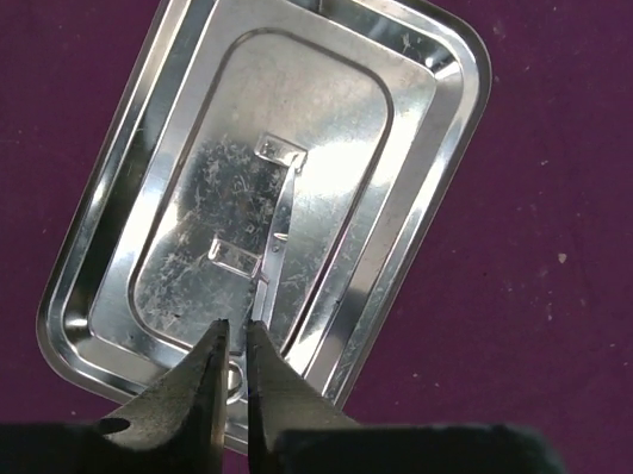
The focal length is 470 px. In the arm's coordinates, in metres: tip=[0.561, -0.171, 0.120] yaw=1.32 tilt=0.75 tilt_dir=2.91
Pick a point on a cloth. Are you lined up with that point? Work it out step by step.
Cloth: pixel (4, 56)
Going straight down, the gripper lands at: (250, 278)
Error right in the picture ≈ -0.124 m
Error up in the picture ≈ 0.113 m
Picture right, in the arm's axes = (cos(yaw), sin(yaw)) = (cos(1.32), sin(1.32)) = (0.248, 0.969)
Picture up, in the arm's axes = (-sin(yaw), cos(yaw)) = (-0.969, 0.248)
Move = error right * picture right + error up * picture up = -0.124 * (0.248, 0.969) + 0.113 * (-0.969, 0.248) = (-0.140, -0.092) m
Target = tip + move = (0.561, -0.171) + (-0.140, -0.092) = (0.421, -0.263) m
Length of the move = sqrt((-0.140)^2 + (-0.092)^2) = 0.168 m
Lined up (within 0.02 m)? 0.168 >= 0.02, so no
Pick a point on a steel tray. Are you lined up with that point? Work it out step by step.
Steel tray: pixel (298, 112)
Going straight down, the gripper lands at: (250, 278)
Error right in the picture ≈ 0.024 m
Error up in the picture ≈ 0.086 m
Picture right, in the arm's axes = (cos(yaw), sin(yaw)) = (cos(1.32), sin(1.32)) = (0.248, 0.969)
Picture up, in the arm's axes = (-sin(yaw), cos(yaw)) = (-0.969, 0.248)
Move = error right * picture right + error up * picture up = 0.024 * (0.248, 0.969) + 0.086 * (-0.969, 0.248) = (-0.077, 0.045) m
Target = tip + move = (0.561, -0.171) + (-0.077, 0.045) = (0.484, -0.126) m
Length of the move = sqrt((-0.077)^2 + 0.045^2) = 0.089 m
Lined up (within 0.02 m)? 0.089 >= 0.02, so no
